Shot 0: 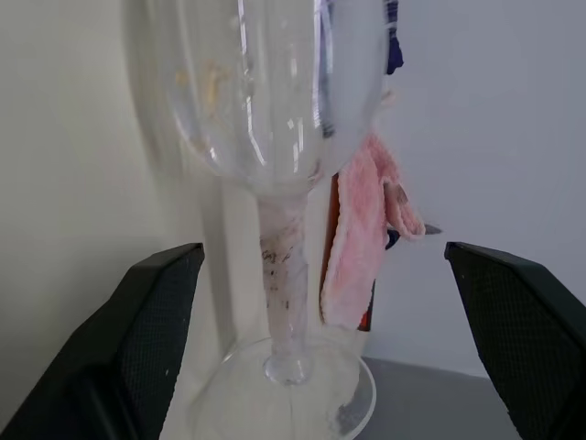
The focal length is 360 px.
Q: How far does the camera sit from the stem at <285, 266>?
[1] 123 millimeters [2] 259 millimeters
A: 1
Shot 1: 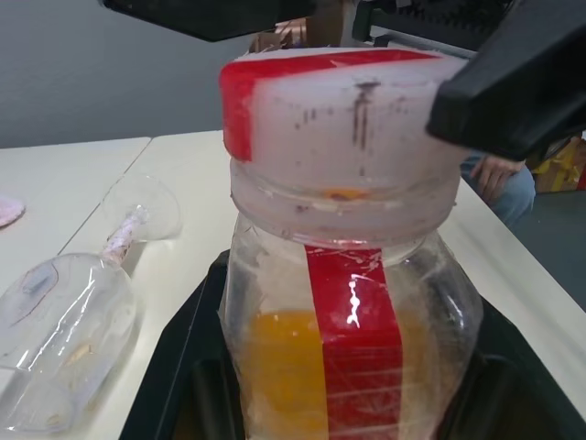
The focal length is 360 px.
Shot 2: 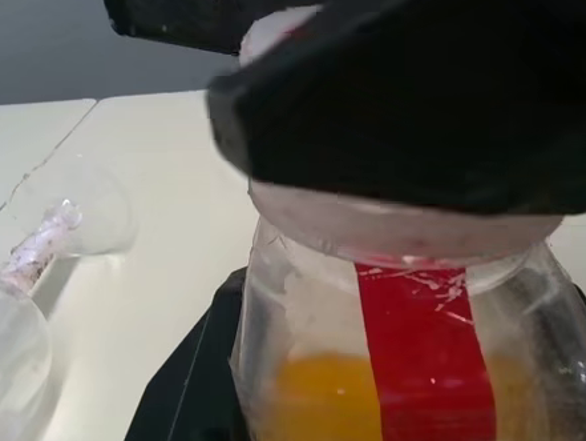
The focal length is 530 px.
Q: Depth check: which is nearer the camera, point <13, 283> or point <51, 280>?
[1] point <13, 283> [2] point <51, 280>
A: 1
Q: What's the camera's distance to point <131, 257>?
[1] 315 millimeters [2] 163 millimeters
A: 1
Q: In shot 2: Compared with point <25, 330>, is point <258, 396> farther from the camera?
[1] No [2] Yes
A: 1
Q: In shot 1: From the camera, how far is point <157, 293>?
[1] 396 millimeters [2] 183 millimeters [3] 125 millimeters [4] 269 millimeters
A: 4
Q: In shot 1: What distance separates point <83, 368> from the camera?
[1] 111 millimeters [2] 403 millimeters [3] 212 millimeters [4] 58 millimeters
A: 3
